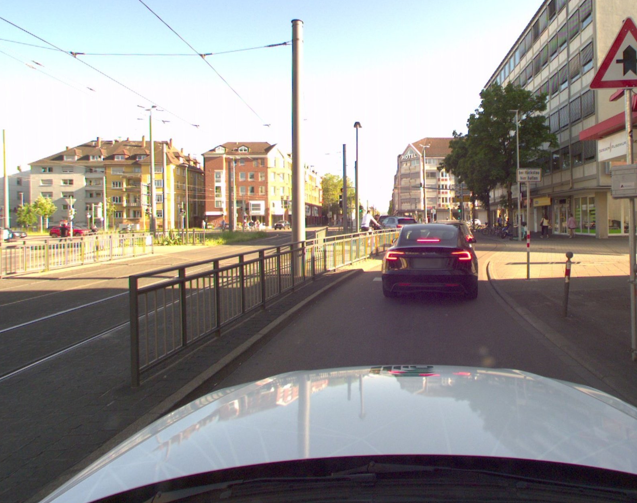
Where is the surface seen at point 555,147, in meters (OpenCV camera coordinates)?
(16.34, -6.99, 23.70)

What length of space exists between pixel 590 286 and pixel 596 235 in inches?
786

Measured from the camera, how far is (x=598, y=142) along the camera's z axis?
7842 millimetres

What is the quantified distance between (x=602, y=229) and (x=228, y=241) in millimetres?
24339

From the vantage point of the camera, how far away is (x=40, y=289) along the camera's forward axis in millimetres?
10132

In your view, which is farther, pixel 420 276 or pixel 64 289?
pixel 64 289

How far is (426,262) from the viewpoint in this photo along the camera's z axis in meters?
6.75

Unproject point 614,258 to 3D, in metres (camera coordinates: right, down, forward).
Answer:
(10.62, 0.30, 12.26)

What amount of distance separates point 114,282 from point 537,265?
1136cm

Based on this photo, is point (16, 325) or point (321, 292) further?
point (321, 292)

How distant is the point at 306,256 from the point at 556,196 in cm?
2624

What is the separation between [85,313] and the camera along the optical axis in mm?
7154

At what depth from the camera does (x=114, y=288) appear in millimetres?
9575

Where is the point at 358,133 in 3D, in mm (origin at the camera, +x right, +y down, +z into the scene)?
(1454, -3927, 12876)

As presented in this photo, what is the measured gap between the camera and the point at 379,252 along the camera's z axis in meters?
14.5

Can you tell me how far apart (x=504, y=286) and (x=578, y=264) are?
4.86 meters

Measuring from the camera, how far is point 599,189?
813 inches

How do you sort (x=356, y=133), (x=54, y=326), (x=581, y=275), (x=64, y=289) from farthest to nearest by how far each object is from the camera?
(x=356, y=133), (x=64, y=289), (x=581, y=275), (x=54, y=326)

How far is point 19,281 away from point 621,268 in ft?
51.2

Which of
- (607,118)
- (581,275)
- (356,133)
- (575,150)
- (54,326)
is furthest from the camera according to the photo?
(575,150)

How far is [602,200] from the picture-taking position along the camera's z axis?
21706 millimetres

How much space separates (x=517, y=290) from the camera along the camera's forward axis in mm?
7327

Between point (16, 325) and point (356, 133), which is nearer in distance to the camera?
point (16, 325)
